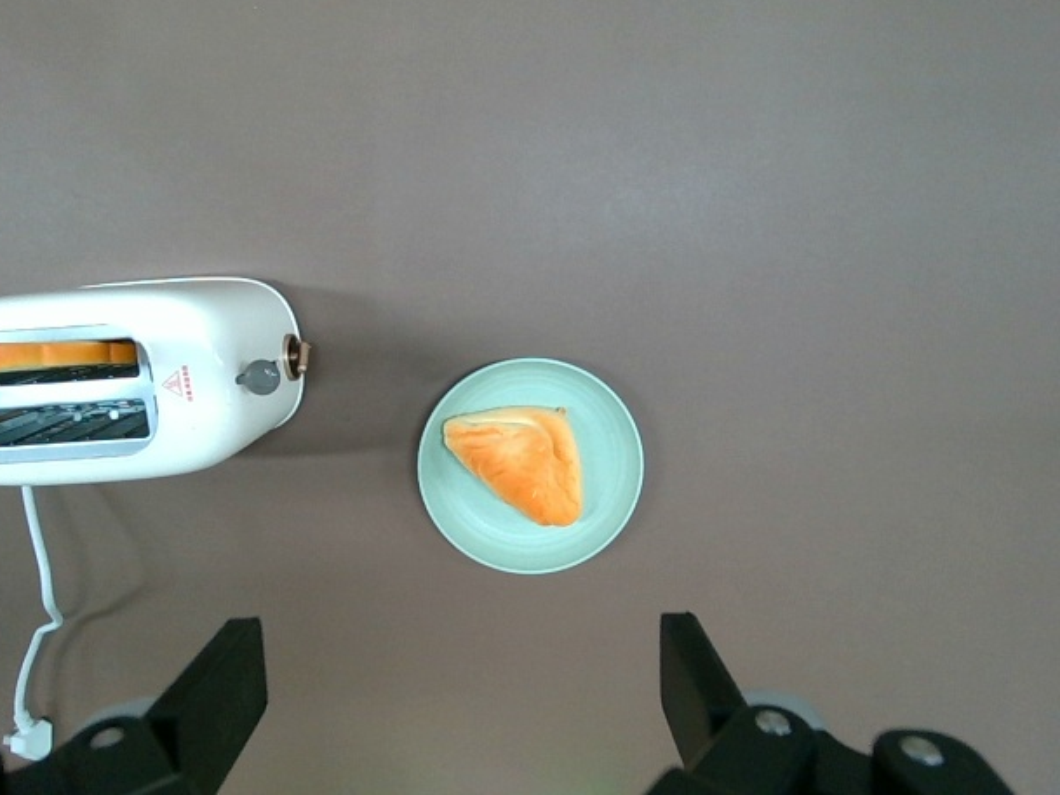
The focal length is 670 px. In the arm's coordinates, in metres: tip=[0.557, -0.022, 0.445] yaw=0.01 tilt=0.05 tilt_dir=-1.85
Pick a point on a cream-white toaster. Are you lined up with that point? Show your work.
Cream-white toaster: pixel (114, 404)
Going straight down, the gripper lands at: (509, 348)
Error right in the picture: about -0.268 m
Error up in the picture: about -0.012 m
Picture right, in the arm's axes = (cos(yaw), sin(yaw)) = (cos(0.01), sin(0.01)) = (1.000, 0.010)
Picture up, in the arm's axes = (-sin(yaw), cos(yaw)) = (-0.010, 1.000)
Move = error right * picture right + error up * picture up = -0.268 * (1.000, 0.010) + (-0.012) * (-0.010, 1.000) = (-0.268, -0.015) m
Goal = tip + move = (0.557, -0.022) + (-0.268, -0.015) = (0.289, -0.037) m
Length of the move = sqrt((-0.268)^2 + (-0.015)^2) = 0.268 m
Lined up (within 0.02 m)? 0.268 >= 0.02, so no
